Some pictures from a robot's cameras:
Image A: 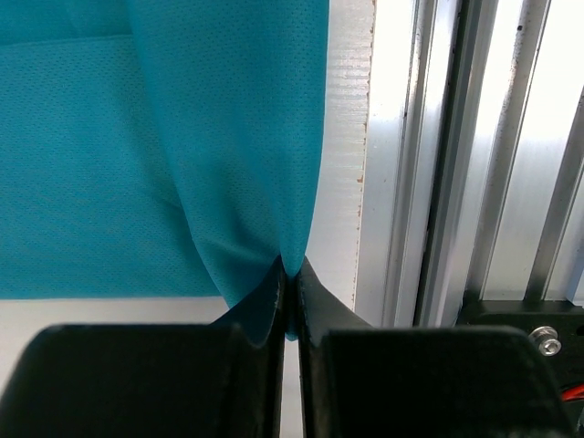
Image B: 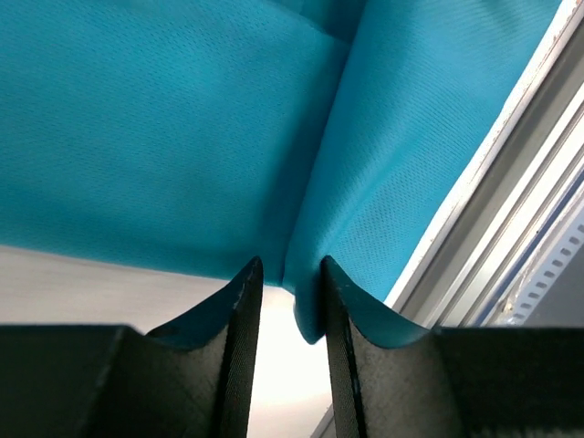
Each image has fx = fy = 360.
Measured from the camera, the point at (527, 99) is 22.5 centimeters away.
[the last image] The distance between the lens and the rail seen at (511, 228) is 24.8 centimeters.
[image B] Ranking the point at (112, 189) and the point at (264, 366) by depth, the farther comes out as the point at (264, 366).
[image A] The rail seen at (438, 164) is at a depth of 17.3 centimeters.
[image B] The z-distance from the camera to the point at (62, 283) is 13.4 centimeters.
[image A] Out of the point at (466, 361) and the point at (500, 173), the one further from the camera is the point at (500, 173).
